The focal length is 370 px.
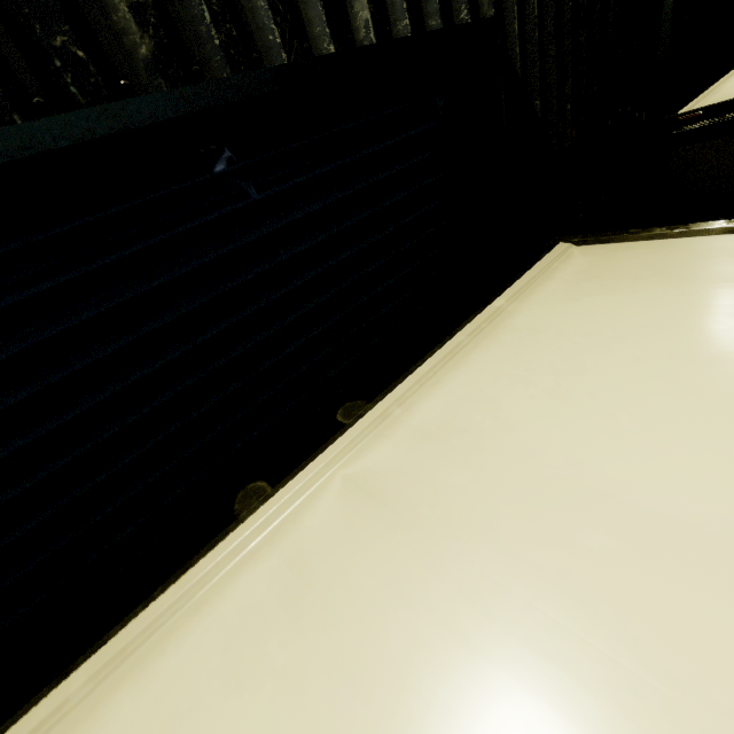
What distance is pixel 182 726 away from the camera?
0.53 meters

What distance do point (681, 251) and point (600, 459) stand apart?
35.7 inches

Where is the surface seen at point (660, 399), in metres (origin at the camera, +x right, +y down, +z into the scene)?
(0.56, 0.06, 0.71)

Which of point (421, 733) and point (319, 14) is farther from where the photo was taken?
point (319, 14)

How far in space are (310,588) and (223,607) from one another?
17cm

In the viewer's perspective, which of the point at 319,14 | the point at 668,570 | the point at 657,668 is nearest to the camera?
the point at 657,668

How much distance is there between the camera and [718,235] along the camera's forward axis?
3.73ft

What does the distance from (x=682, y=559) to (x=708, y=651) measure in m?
0.11

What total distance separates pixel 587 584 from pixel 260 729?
18.9 inches

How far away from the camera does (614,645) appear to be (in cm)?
44

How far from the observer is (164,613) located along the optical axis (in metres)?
0.68

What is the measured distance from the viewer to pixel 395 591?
58 centimetres

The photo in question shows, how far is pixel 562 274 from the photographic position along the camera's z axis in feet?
4.24

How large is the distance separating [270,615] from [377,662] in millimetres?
213

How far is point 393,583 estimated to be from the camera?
1.94 ft

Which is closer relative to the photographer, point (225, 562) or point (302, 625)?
point (302, 625)

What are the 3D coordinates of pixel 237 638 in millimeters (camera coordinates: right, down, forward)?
(-214, 450, 609)

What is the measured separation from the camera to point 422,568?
597 mm

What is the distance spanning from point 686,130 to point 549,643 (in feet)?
12.3

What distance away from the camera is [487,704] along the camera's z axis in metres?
0.43

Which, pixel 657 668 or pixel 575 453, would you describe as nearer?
pixel 657 668

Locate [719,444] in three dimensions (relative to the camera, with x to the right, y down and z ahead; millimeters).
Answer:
(570, 125, 593)

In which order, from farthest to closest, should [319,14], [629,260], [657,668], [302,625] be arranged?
[629,260] > [319,14] > [302,625] > [657,668]
